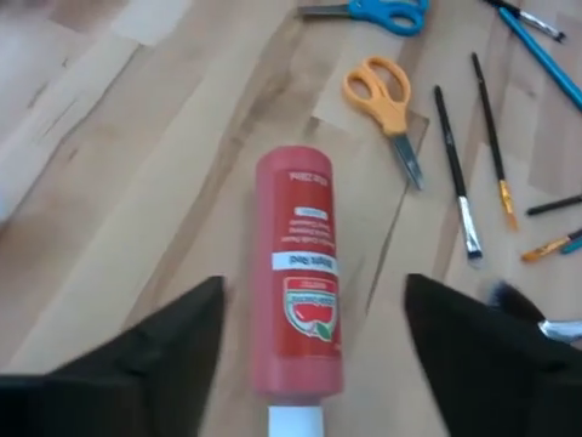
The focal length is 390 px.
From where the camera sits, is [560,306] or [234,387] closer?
[234,387]

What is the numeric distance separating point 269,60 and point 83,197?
0.579 feet

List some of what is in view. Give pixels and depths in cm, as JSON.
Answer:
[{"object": "red bottle", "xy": [298, 273], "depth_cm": 20.1}]

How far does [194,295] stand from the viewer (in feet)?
0.292

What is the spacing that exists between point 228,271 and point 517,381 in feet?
0.641

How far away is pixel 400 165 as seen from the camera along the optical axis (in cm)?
29.6

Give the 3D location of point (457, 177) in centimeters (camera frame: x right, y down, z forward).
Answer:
(12.4, -3.0, 29.7)

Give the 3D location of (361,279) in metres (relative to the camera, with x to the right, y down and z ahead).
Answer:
(0.046, 0.040, 0.256)

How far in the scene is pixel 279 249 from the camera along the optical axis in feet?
0.679

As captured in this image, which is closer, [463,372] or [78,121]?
[463,372]

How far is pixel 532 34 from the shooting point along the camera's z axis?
0.379m

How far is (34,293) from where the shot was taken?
0.726 feet

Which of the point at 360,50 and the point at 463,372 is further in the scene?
the point at 360,50

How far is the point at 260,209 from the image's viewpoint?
227mm

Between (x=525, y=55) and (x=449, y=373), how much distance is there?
0.382m

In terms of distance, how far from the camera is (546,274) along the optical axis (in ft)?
0.920

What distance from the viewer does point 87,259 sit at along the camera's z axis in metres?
0.233

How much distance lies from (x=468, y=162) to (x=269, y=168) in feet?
0.557
